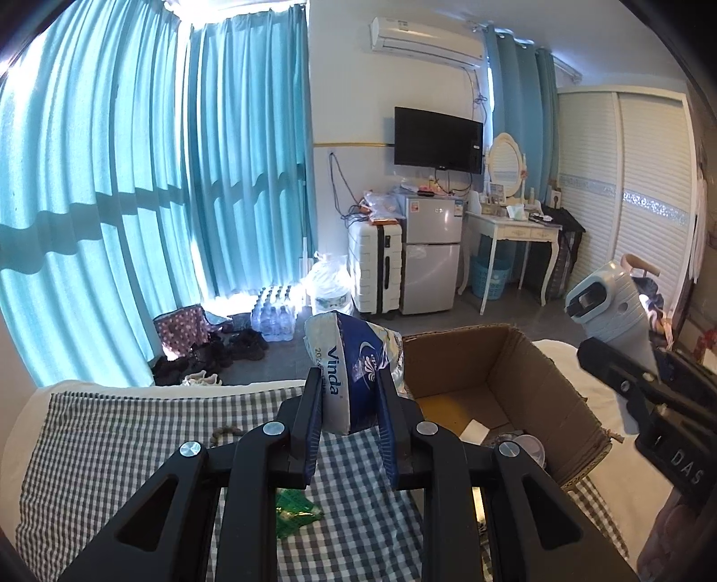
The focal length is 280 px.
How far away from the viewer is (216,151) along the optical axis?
1.574 m

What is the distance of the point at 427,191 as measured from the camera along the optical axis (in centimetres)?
161.9

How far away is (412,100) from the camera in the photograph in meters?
1.520

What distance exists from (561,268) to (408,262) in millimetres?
1451

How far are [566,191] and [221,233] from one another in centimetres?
300.2

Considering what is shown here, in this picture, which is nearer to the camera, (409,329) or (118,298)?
(118,298)

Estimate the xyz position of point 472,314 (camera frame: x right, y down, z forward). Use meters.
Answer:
(0.909, 0.047, 1.882)

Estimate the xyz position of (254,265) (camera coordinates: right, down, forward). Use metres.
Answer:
(-0.707, -0.323, 2.012)

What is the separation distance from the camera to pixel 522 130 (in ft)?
5.237

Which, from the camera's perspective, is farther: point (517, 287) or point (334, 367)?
point (517, 287)

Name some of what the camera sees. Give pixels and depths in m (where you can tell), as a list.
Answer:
- checked cloth [112,430]
- clear cup [529,450]
- open cardboard box [529,394]: 0.354 m
- green wrapper [294,514]: 0.277 m
- bead bracelet [223,432]
- hair dryer [614,305]

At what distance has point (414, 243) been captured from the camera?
1637mm

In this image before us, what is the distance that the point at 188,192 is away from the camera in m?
1.599

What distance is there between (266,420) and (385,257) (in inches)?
53.30

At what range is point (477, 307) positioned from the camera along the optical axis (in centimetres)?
196.0

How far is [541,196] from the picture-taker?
1893mm

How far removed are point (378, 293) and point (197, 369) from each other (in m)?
1.174

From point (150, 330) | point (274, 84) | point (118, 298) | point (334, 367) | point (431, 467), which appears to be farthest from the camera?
point (274, 84)
